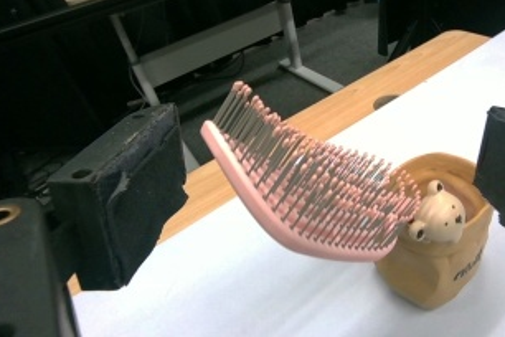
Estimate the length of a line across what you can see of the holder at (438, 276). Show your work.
Physical span ~ 10.7 cm
Opposite edges: (416, 305), (457, 155)
Apparent span = sqrt((457 - 416)**2 + (305 - 155)**2) = 156 px
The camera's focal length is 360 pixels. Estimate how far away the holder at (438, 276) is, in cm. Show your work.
Depth = focal length * physical span / apparent span = 360 * 10.7 / 156 = 24.7 cm
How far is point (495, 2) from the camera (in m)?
1.176
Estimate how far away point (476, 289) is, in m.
0.257
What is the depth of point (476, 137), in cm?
38.3
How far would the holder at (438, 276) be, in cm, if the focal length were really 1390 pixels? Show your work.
Depth = focal length * physical span / apparent span = 1390 * 10.7 / 156 = 95.3 cm
